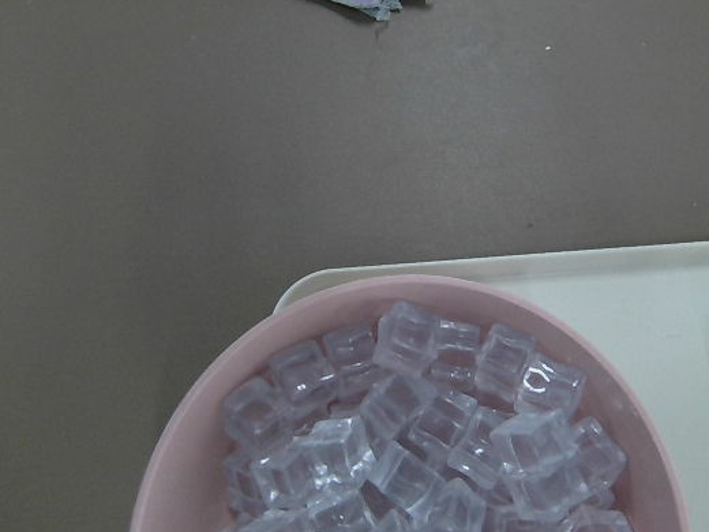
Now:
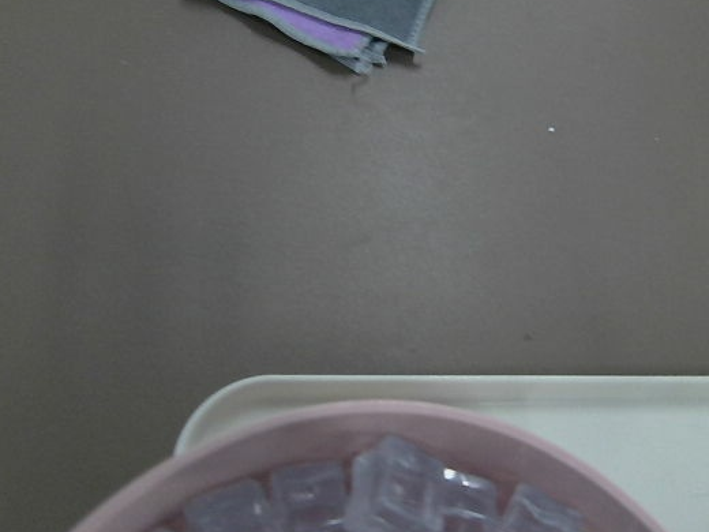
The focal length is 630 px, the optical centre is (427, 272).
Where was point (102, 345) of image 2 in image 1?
[211, 257]
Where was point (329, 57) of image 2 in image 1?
[354, 10]
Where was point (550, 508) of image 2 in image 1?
[520, 333]
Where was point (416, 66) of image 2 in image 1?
[428, 7]
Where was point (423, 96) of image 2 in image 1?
[435, 33]
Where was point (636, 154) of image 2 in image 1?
[623, 61]
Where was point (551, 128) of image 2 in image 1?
[548, 47]
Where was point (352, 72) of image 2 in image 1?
[374, 20]
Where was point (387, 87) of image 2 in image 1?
[405, 29]
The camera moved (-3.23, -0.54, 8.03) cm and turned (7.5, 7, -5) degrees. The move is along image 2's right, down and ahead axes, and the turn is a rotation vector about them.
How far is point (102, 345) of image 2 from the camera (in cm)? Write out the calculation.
Match in image 1: (211, 257)
Lens distortion: small
With the camera's turn undone = (211, 257) rotated by (-7.5, -7, 5) degrees = (118, 318)
Disparity in y = 318 - 345 = -27 px
Pixels from centre = 318 - 272 = 46 px
Depth = (focal length * move down - pixels from centre * move ahead) / disparity = (630 * (-0.54) - 46 * 8.03) / (-27) = (-340.2 - 369.38) / (-27) = -709.58 / (-27) = 26.3 cm
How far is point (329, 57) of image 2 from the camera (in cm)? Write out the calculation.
Match in image 1: (354, 10)
Lens distortion: small
With the camera's turn undone = (354, 10) rotated by (-7.5, -7, 5) degrees = (299, 90)
Disparity in y = 90 - 57 = 33 px
Pixels from centre = 90 - 272 = -182 px
Depth = (focal length * move down - pixels from centre * move ahead) / disparity = (630 * (-0.54) - (-182) * 8.03) / 33 = (-340.2 - (-1461.46)) / 33 = 1121.26 / 33 = 34.0 cm
